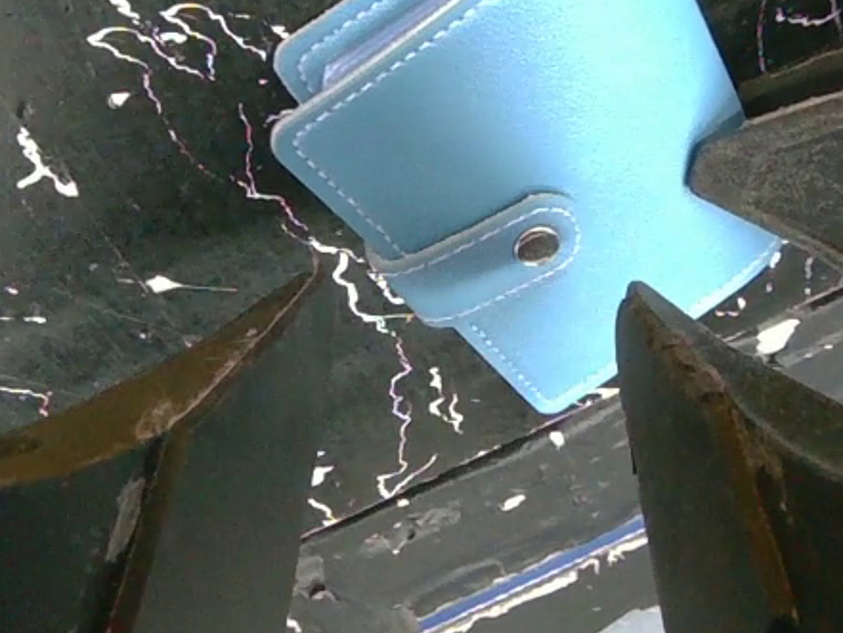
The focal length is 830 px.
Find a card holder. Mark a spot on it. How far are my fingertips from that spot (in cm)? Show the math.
Where the fingertips would meet: pixel (468, 292), depth ~ 14.9 cm
Card holder: pixel (530, 92), depth ~ 14.8 cm
Ahead = object depth - fingertip depth = 14.8 - 14.9 = -0.1 cm
Right of the fingertips ~ 1.1 cm
Down from the fingertips ~ -3.6 cm
Total distance = sqrt(ahead**2 + right**2 + down**2) = sqrt((-0.1)**2 + 1.1**2 + (-3.6)**2) = 3.8 cm
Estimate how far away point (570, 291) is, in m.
0.178
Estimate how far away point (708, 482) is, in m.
0.085
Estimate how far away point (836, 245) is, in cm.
15.9
